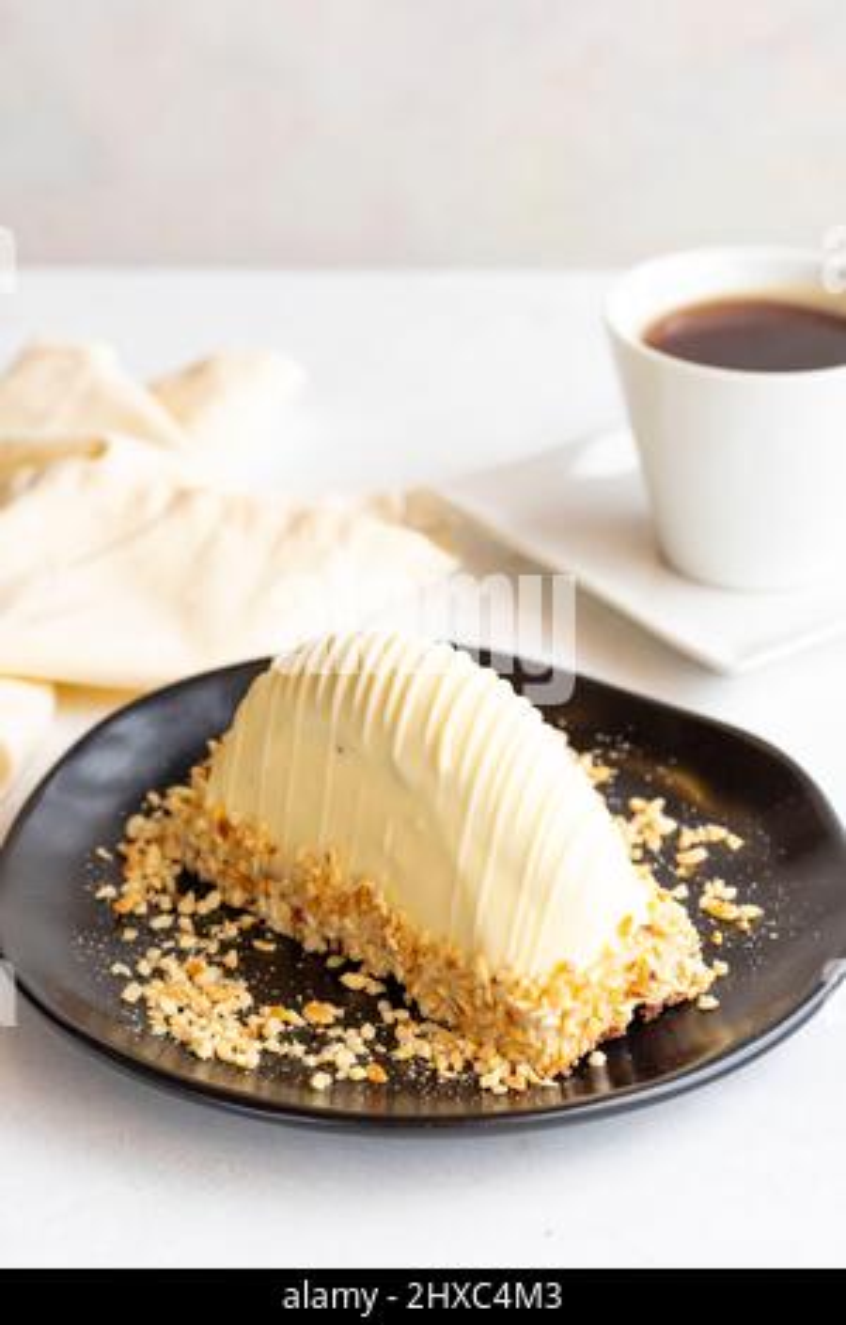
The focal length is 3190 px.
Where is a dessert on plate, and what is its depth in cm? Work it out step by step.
Pixel: (435, 847)
Edges: (238, 711), (666, 1005)
Size in the image = sqrt((666 - 238)^2 + (1005 - 711)^2) = 519 px
Real size: about 11.0 cm
Depth = focal length * real size / size in the image = 3190 * 11.0 / 519 = 67.6 cm
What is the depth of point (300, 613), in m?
0.829
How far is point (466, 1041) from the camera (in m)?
0.655
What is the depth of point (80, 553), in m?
0.850
